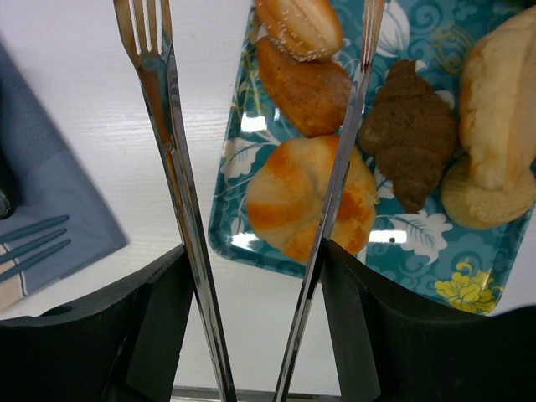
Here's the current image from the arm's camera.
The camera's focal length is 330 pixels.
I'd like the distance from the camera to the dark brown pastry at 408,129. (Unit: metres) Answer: ~0.23 metres
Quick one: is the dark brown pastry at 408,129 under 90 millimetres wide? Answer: yes
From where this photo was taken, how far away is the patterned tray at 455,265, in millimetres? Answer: ~294 millimetres
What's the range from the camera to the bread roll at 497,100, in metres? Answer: ~0.21 metres
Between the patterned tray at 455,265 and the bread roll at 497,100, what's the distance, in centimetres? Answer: ~15 centimetres
